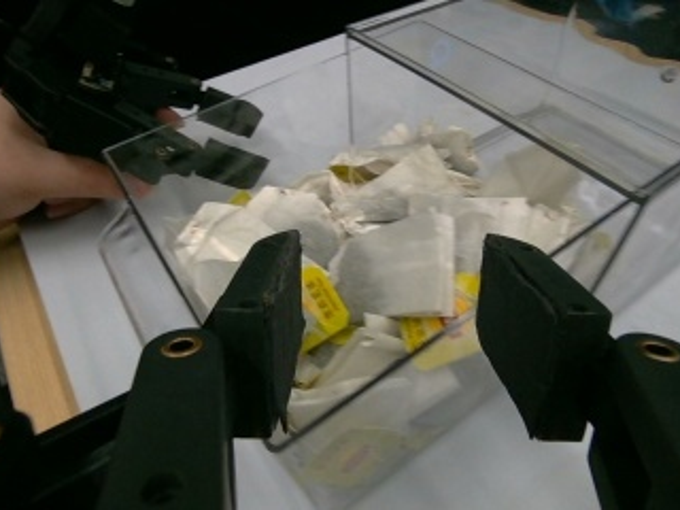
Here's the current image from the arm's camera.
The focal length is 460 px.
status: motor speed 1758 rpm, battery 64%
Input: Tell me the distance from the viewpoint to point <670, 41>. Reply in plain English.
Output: 26.8 cm, roughly.
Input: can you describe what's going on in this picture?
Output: a dark two-jawed gripper is reaching toward a see-through container holding a pile of pale pouches with some yellow tags. the container sits on a white surface, and at the left a hand is next to another dark gripper-like device.
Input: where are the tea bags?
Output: they're piled up inside the clear box.
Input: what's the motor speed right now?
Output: 1758 rpm
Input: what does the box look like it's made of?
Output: it looks like clear, rigid plastic.
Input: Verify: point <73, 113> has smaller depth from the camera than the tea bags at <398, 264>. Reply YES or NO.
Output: NO
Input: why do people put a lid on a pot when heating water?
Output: a lid keeps the heat in, so the water boils faster.
